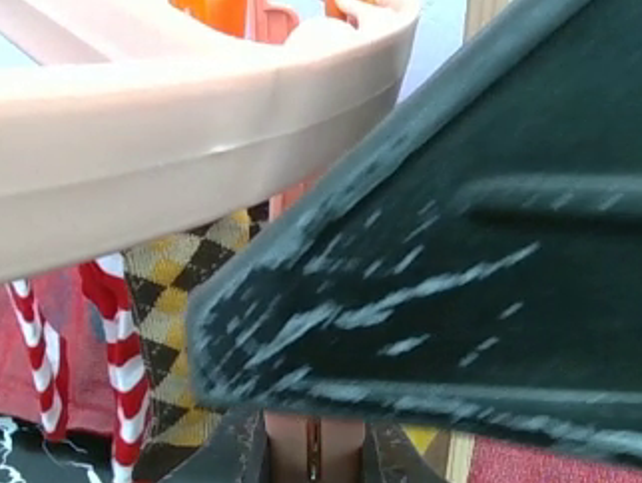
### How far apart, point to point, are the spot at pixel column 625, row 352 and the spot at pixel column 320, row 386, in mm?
30

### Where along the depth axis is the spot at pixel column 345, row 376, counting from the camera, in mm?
79

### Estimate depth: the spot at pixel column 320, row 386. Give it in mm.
80

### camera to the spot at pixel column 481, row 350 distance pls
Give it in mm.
75

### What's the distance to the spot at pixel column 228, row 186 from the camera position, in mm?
79

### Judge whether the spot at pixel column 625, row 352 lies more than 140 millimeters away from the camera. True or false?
False.

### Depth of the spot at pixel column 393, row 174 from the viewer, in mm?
73

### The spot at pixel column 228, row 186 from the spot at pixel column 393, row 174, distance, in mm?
17

